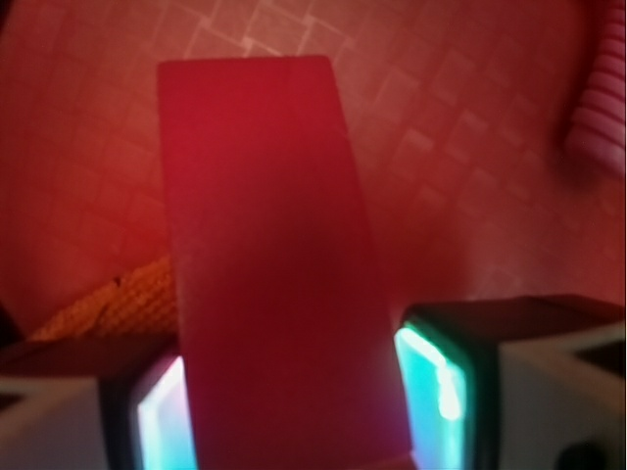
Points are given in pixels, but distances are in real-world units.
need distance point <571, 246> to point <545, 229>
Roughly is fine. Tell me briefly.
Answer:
About 10 millimeters.
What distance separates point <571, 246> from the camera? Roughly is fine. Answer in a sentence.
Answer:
It's roughly 77 millimeters from the lens.
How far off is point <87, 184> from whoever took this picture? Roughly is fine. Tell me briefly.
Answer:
Approximately 68 millimeters.
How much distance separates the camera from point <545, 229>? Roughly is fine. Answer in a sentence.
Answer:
Point <545, 229> sits about 76 millimeters away.
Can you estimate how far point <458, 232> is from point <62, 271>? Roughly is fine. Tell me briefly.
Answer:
93 millimeters
